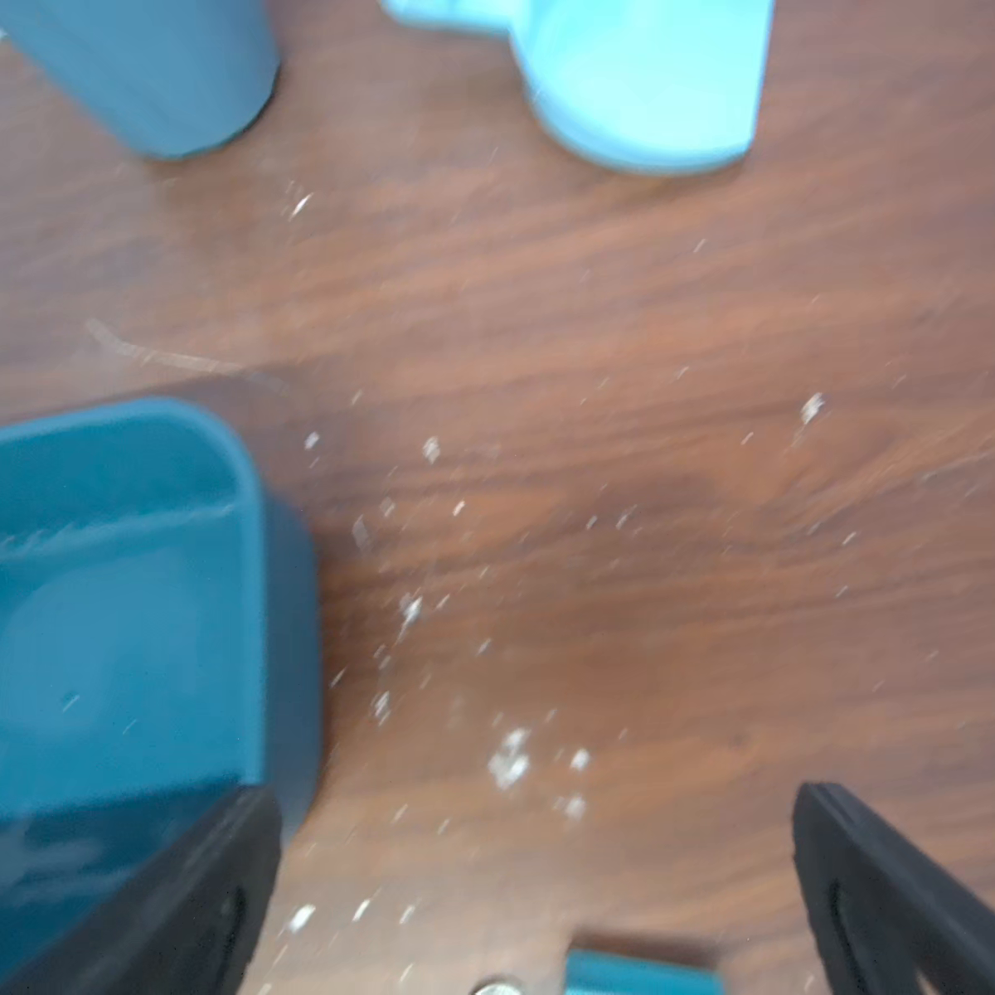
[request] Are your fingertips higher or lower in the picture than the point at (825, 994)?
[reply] higher
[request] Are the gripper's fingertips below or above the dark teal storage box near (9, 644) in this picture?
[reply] below
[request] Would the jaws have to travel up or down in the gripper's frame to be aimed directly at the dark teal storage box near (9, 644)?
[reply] down
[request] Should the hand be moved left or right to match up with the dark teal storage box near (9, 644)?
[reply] left
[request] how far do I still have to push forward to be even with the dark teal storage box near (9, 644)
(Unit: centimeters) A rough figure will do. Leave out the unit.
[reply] 13
